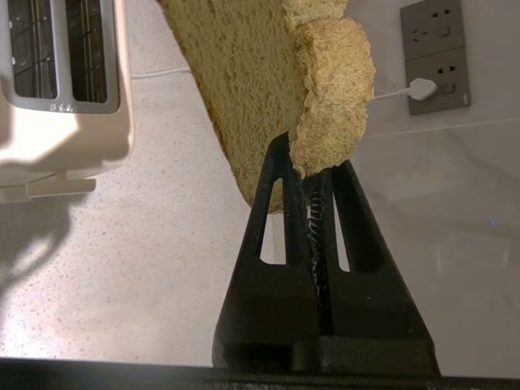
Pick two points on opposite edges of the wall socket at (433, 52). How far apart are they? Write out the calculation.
Physical size ≈ 8.4 cm
Opposite edges: (404, 55), (465, 49)
Size in the image = √((465 - 404)² + (55 - 49)²) = 61 px
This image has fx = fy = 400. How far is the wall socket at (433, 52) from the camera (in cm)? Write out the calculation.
Distance = focal length × physical size / size in the image = 400 × 8.4 / 61 = 55.1 cm
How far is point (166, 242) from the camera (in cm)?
56.9
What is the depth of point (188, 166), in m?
0.609
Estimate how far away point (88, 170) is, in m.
0.334
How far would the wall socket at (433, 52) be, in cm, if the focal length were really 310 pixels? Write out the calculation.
Distance = focal length × physical size / size in the image = 310 × 8.4 / 61 = 42.7 cm
